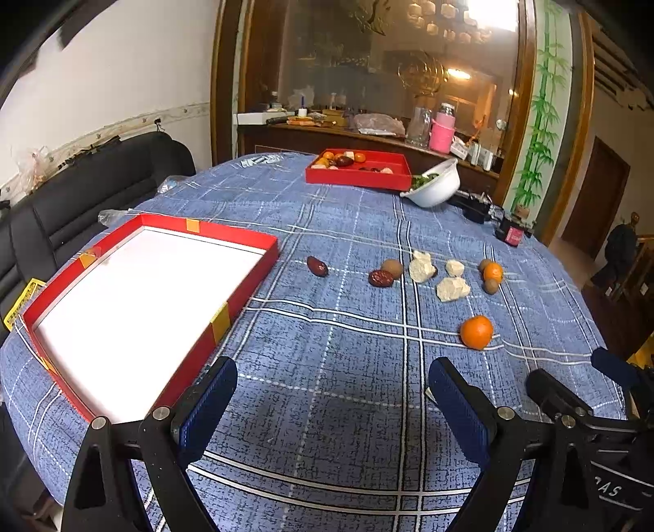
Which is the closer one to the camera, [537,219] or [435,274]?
[435,274]

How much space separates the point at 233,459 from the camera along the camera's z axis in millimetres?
127

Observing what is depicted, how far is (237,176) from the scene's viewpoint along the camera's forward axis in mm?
519

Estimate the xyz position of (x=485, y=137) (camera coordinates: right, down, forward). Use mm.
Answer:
(609, -592, 698)

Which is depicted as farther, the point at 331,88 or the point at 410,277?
the point at 331,88

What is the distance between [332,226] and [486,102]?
0.896 metres

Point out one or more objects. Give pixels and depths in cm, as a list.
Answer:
- empty red tray (245, 282): 22.5 cm

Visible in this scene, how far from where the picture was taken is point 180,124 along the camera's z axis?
3.545 feet

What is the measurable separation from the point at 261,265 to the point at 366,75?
1.085 m

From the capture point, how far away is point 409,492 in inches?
4.67

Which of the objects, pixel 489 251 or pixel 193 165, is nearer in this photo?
pixel 489 251

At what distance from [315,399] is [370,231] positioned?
0.887 ft

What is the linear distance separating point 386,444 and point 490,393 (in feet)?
0.358

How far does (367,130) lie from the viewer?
80.6 cm

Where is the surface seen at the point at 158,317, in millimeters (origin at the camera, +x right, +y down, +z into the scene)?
(-163, 26, 201)

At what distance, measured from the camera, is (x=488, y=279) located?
28.7 centimetres

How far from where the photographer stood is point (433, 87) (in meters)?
0.684

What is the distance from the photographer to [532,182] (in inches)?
26.78
